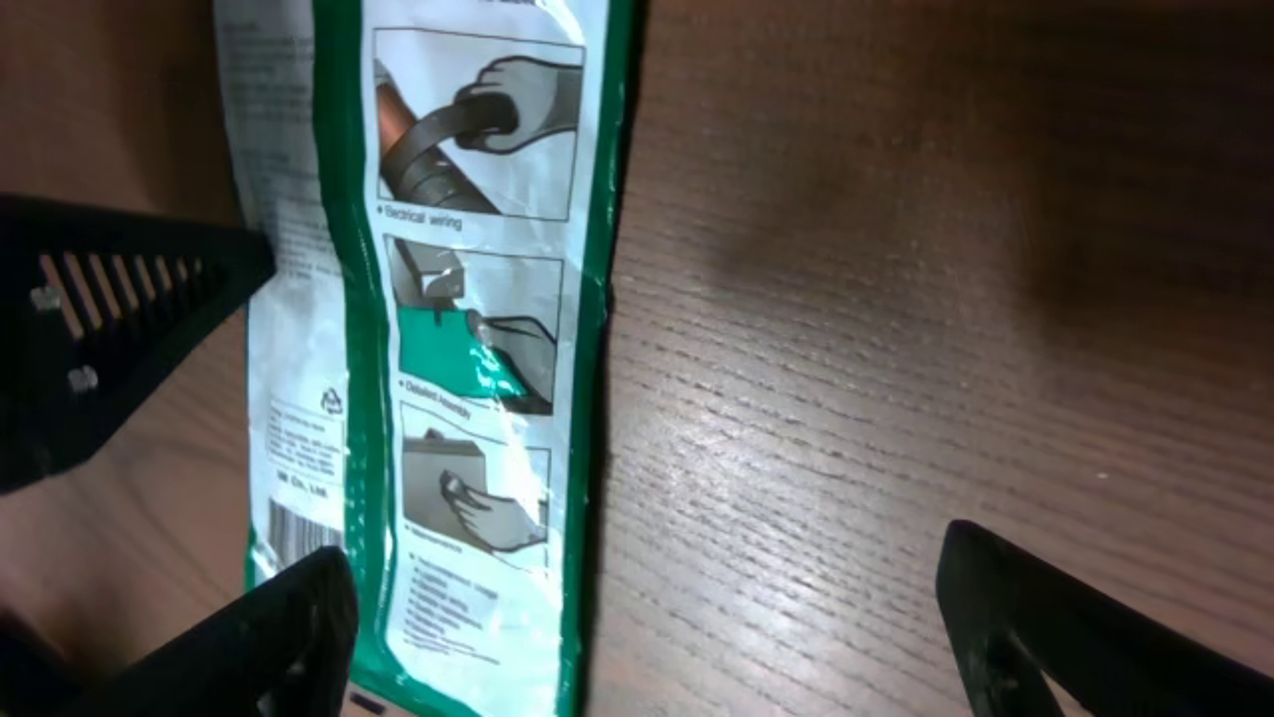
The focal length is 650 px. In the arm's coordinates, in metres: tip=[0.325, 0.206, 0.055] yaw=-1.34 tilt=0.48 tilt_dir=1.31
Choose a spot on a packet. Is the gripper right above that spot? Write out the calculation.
Packet: pixel (426, 112)
Going straight down, the gripper lands at: (749, 447)
Error right in the picture: about -0.080 m
Error up in the picture: about 0.079 m
Picture right, in the arm's axes = (cos(yaw), sin(yaw)) = (cos(-1.34), sin(-1.34)) = (0.229, -0.973)
Picture up, in the arm's axes = (-sin(yaw), cos(yaw)) = (0.973, 0.229)
Move = error right * picture right + error up * picture up = -0.080 * (0.229, -0.973) + 0.079 * (0.973, 0.229) = (0.059, 0.096) m
New position = tip + move = (0.325, 0.206) + (0.059, 0.096) = (0.384, 0.302) m
Distance to move = sqrt(0.059^2 + 0.096^2) = 0.113 m
Lined up (within 0.02 m)? 0.113 >= 0.02, so no
